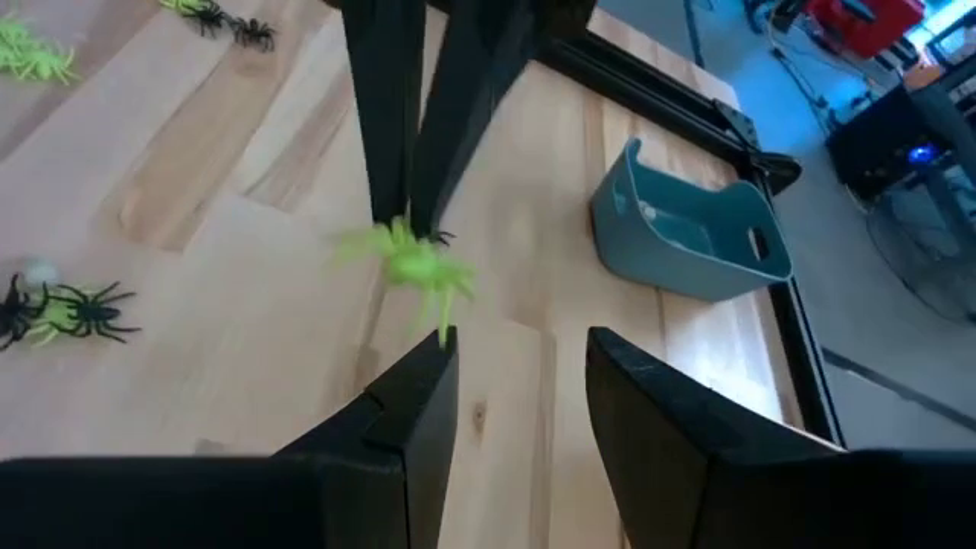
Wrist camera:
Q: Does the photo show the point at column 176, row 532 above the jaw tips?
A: no
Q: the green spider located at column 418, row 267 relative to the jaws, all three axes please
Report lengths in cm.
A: left by 2.4cm; up by 2.1cm; back by 0.3cm
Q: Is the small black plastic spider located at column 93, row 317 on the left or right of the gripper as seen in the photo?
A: left
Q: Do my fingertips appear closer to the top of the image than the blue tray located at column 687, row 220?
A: no
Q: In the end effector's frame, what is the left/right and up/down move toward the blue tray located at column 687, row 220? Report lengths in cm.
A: right by 17.3cm; down by 6.0cm
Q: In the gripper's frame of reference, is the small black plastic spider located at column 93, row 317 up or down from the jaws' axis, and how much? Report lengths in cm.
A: down by 3.9cm
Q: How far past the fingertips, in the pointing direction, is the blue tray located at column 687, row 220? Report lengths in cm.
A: approx. 34.2cm
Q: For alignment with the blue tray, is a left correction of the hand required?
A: no
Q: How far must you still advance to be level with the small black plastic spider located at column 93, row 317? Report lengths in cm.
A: approx. 9.6cm
